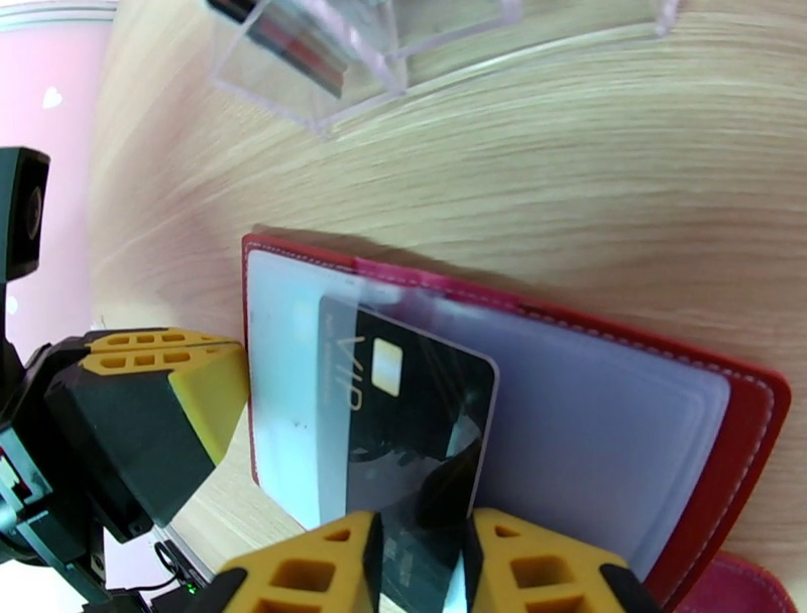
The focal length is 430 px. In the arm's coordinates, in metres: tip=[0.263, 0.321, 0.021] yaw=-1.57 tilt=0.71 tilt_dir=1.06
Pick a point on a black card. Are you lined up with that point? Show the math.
Black card: at (413, 423)
Going straight down, the gripper lands at: (427, 526)
Error right in the image: about -0.004 m
Error up in the image: about 0.026 m
Image right, in the arm's axes = (cos(yaw), sin(yaw)) = (cos(-1.57), sin(-1.57)) = (0.001, -1.000)
Image up, in the arm's axes = (-sin(yaw), cos(yaw)) = (1.000, 0.001)
Move = error right * image right + error up * image up = -0.004 * (0.001, -1.000) + 0.026 * (1.000, 0.001) = (0.026, 0.004) m
Goal = tip + move = (0.263, 0.321) + (0.026, 0.004) = (0.289, 0.325) m
Length of the move = sqrt(0.026^2 + 0.004^2) = 0.026 m
Lined up (within 0.02 m)? 0.026 >= 0.02, so no
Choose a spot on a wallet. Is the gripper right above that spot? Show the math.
Wallet: at (746, 404)
Going straight down, the gripper lands at: (427, 526)
Error right in the image: about 0.061 m
Error up in the image: about 0.039 m
Image right, in the arm's axes = (cos(yaw), sin(yaw)) = (cos(-1.57), sin(-1.57)) = (0.001, -1.000)
Image up, in the arm's axes = (-sin(yaw), cos(yaw)) = (1.000, 0.001)
Move = error right * image right + error up * image up = 0.061 * (0.001, -1.000) + 0.039 * (1.000, 0.001) = (0.039, -0.061) m
Goal = tip + move = (0.263, 0.321) + (0.039, -0.061) = (0.302, 0.260) m
Length of the move = sqrt(0.039^2 + (-0.061)^2) = 0.072 m
Lined up (within 0.02 m)? 0.072 >= 0.02, so no
